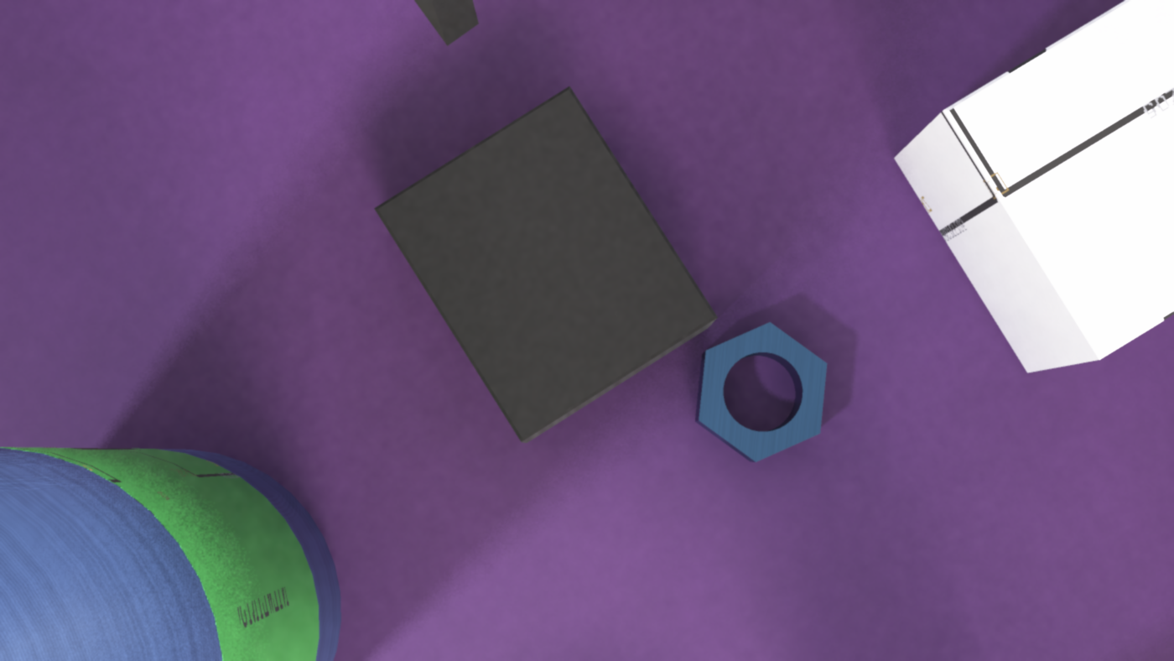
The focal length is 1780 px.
- What distance is the box at (546, 265) from the camera at? Use a full sentence.
- From where the picture was taken, the box at (546, 265) is about 44.5 centimetres away.
- What's the distance to the nut at (802, 376) from the camera position? Use a full sentence.
- The camera sees the nut at (802, 376) at a depth of 46.7 centimetres.
- Please tell me the depth of pixel (1044, 345) as seen from the camera. Use a full sentence.
- In this image, the depth of pixel (1044, 345) is roughly 45.2 centimetres.
- Would you say pixel (1158, 184) or pixel (400, 9) is farther from the camera? Use a full sentence.
- Comparing pixel (1158, 184) with pixel (400, 9), the object at greater depth is pixel (400, 9).
- The nut at (802, 376) from the box at (546, 265), distance? Use a full sentence.
- The straight-line distance between the nut at (802, 376) and the box at (546, 265) is 7.6 centimetres.
- Pixel (607, 308) — depth? Use a full sentence.
- The depth of pixel (607, 308) is 44.4 centimetres.
